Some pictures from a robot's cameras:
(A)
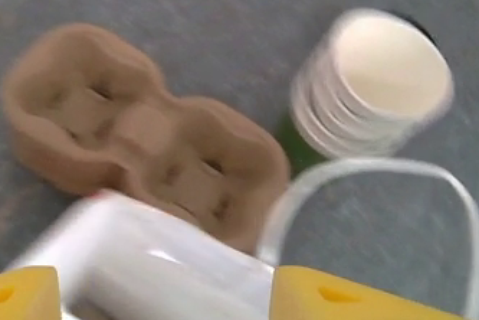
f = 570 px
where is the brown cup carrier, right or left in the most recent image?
Left.
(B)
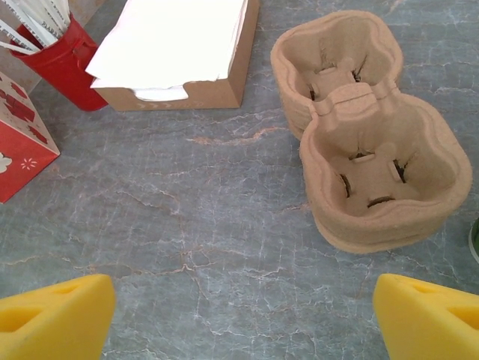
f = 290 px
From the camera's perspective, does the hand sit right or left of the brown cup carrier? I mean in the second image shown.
Left.
